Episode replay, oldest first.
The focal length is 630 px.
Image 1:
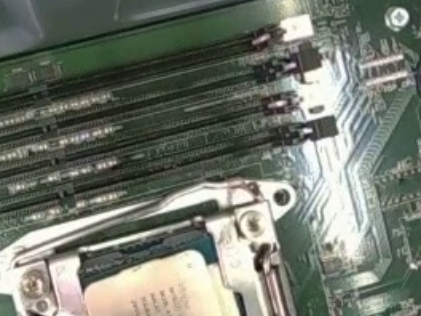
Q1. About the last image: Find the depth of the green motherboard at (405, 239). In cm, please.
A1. 22.0 cm

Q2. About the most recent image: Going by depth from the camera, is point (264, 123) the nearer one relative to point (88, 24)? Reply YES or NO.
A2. NO

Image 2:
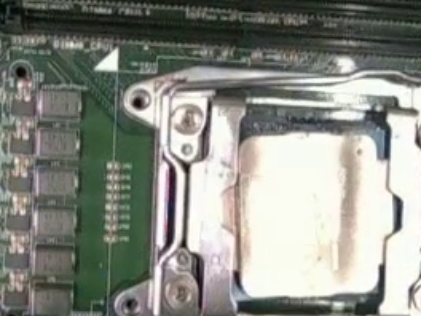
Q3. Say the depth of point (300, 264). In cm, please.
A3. 17.6 cm

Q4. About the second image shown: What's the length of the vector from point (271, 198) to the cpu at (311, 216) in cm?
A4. 1.2 cm

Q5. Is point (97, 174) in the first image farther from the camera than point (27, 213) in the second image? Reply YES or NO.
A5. YES

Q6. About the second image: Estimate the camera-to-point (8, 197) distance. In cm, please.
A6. 16.8 cm

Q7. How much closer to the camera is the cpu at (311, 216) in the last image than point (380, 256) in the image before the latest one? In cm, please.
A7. 4.1 cm

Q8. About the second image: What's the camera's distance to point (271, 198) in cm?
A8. 17.4 cm

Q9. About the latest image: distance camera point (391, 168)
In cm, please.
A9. 18.2 cm

